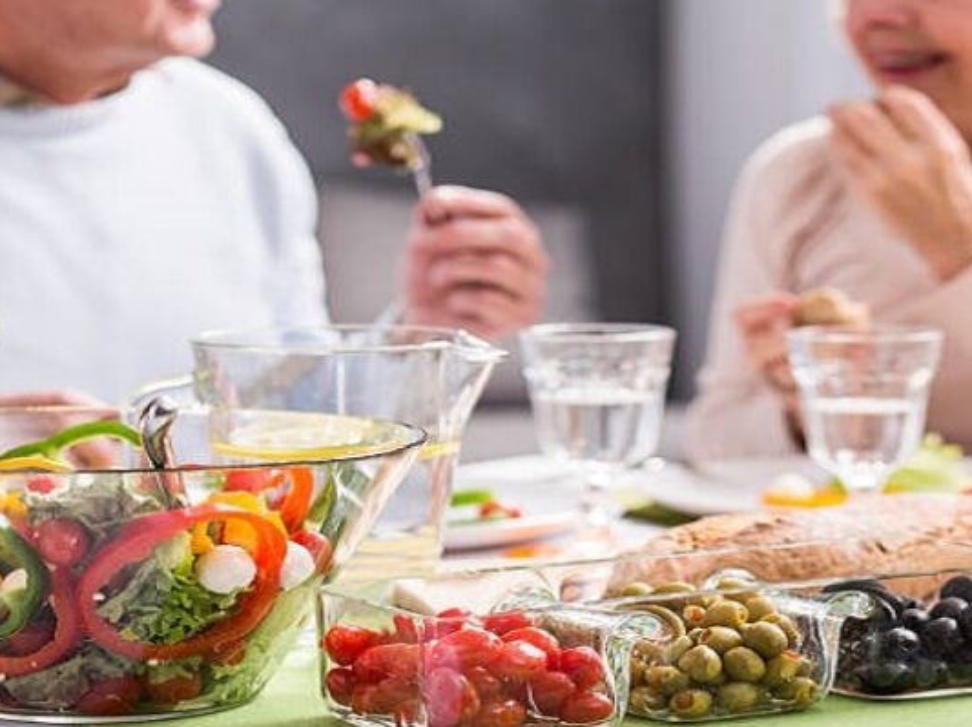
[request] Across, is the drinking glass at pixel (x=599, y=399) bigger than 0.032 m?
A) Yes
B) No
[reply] A
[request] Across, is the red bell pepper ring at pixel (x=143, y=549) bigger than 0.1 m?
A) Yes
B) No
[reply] B
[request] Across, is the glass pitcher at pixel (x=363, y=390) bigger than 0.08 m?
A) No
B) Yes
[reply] B
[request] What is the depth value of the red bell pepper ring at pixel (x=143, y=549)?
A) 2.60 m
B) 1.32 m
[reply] B
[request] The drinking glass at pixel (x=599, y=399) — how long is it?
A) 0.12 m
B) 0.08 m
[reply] A
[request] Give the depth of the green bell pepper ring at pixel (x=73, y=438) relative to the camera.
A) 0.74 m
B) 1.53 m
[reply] B
